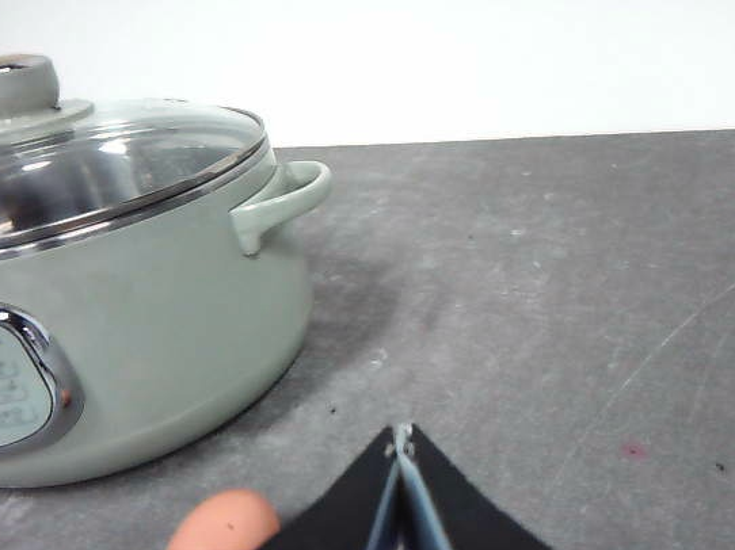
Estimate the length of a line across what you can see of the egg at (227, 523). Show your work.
Real size ≈ 3.9 cm
Edge pixels: (179, 525), (278, 521)
Size in the image = √((278 − 179)² + (525 − 521)²) = 99 px
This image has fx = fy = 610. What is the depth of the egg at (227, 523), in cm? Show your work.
Distance = focal length × real size / size in the image = 610 × 3.9 / 99 = 24.0 cm
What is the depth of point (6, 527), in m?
0.299
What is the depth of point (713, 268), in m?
0.434
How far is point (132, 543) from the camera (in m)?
0.282
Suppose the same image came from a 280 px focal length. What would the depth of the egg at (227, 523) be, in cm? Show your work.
Distance = focal length × real size / size in the image = 280 × 3.9 / 99 = 11.0 cm
